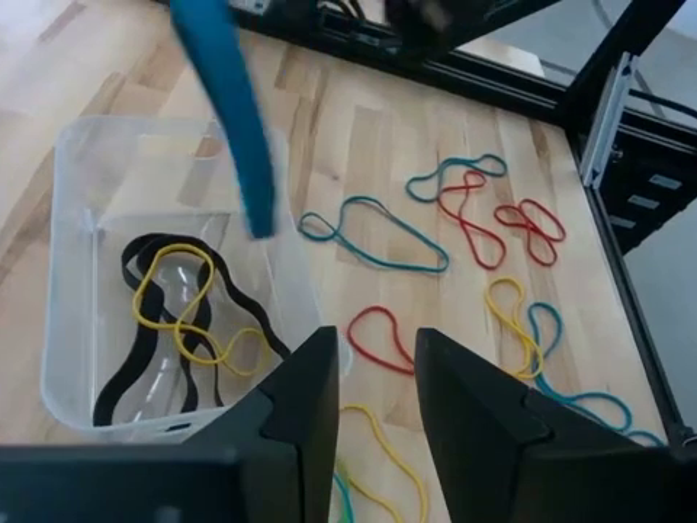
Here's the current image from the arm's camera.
(1) Check whether pixel (479, 340) lies at a greater depth than pixel (546, 29). Reply YES or NO.
Solution: NO
(2) In this image, which is closer: pixel (366, 193) or pixel (25, 188)?
Solution: That's pixel (25, 188).
(3) What distance separates pixel (408, 416) from the camera?
Solution: It's 31.1 centimeters away.
